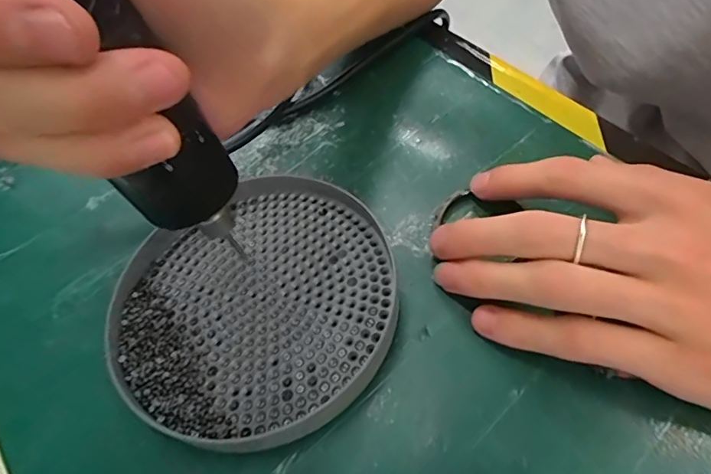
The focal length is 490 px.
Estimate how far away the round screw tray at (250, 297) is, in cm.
20.6
